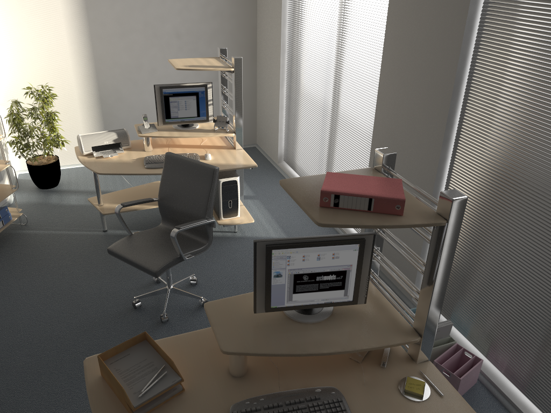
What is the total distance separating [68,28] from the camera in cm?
516

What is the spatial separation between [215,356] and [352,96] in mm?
2740

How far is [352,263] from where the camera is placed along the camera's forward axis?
2.06 metres

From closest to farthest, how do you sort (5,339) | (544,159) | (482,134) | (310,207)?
1. (310,207)
2. (544,159)
3. (482,134)
4. (5,339)

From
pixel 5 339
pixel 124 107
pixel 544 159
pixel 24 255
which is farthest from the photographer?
pixel 124 107

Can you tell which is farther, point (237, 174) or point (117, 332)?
point (237, 174)

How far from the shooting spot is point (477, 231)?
2.96 meters

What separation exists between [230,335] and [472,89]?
6.57ft

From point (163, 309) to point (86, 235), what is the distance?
54.0 inches

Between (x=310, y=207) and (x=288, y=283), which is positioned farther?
(x=288, y=283)

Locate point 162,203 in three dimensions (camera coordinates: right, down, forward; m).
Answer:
(-0.84, -0.03, 3.54)

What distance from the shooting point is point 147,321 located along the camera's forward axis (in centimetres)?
343

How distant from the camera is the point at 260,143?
21.2 ft

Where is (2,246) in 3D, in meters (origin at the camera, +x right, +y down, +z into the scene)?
(-2.43, 0.35, 4.25)

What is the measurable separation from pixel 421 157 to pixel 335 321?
1.58 meters

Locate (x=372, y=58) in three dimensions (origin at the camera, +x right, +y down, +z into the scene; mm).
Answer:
(761, -1162, 3740)

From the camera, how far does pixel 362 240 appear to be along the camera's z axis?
2.01m

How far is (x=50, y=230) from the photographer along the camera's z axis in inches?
177

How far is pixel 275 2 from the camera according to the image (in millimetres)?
5234

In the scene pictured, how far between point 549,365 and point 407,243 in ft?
4.06

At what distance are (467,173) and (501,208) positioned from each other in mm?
326

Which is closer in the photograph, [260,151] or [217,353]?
[217,353]

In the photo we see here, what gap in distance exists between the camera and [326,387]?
199cm
